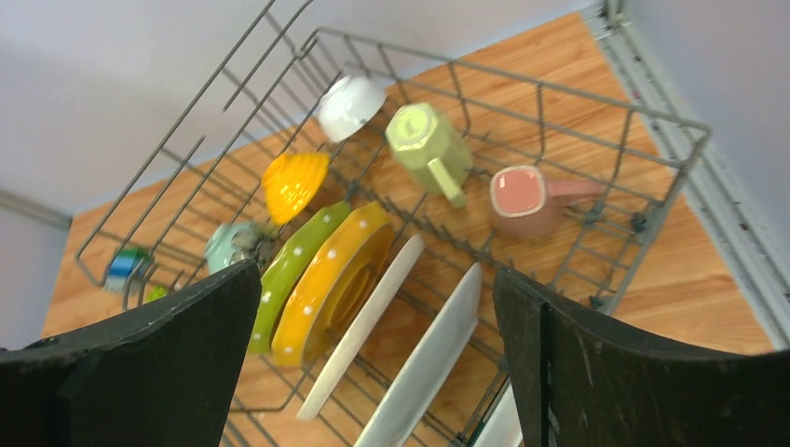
Query: With respect to the gripper, is the white bowl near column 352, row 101 located on the left or on the right?
Result: Left
Query: hmm, the white plate near column 404, row 261... left of my hand or right?
Result: Right
Query: Give the distance from the end effector fingertips to the pink mug. Write numbers in words.
Result: Two hundred sixty-four millimetres
Query: What forward distance along the gripper's pointing direction separates the fingertips from the white bowl? Write numbers in words.
Result: Four hundred two millimetres
